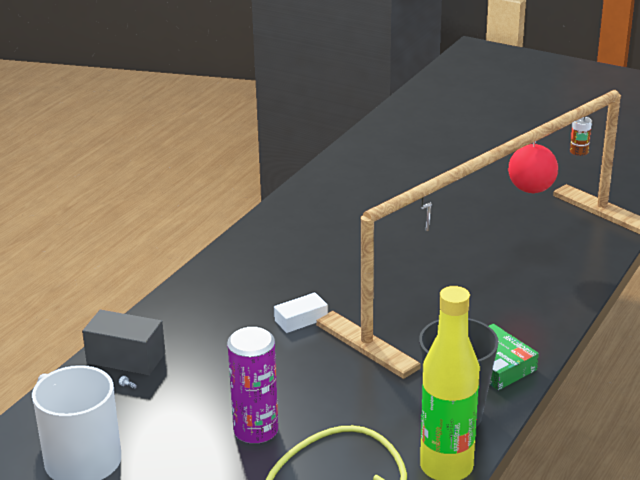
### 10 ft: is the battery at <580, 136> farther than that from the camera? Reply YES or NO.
NO.

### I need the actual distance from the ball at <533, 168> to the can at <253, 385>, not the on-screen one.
1.7 ft.

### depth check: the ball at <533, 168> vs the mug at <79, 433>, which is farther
The ball.

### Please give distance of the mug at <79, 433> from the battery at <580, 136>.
2.7 ft.

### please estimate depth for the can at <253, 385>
4.6 ft.

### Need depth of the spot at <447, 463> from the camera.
4.5 ft.

